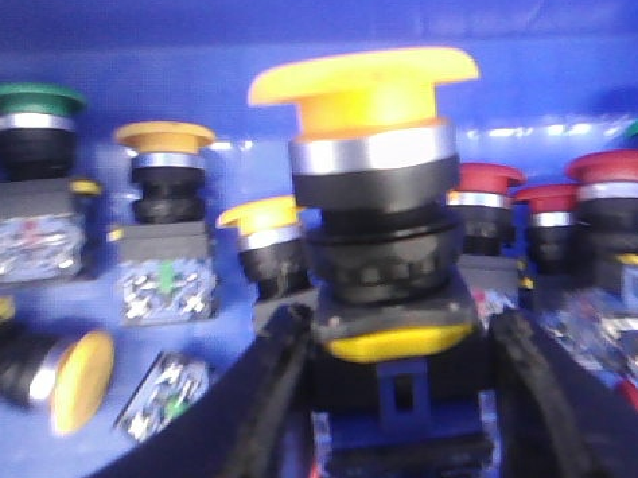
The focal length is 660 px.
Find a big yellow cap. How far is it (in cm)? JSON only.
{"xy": [354, 94], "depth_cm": 10.0}
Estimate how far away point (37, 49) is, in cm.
27.1
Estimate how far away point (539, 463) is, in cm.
8.9
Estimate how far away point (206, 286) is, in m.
0.248
